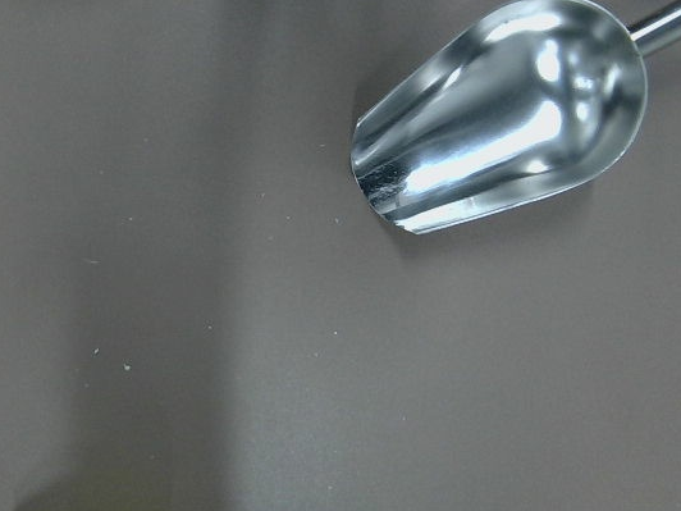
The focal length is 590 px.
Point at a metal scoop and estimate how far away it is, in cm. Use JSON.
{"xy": [528, 105], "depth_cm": 30.4}
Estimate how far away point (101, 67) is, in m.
0.329
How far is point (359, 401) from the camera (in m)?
0.331
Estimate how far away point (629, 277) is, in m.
0.331
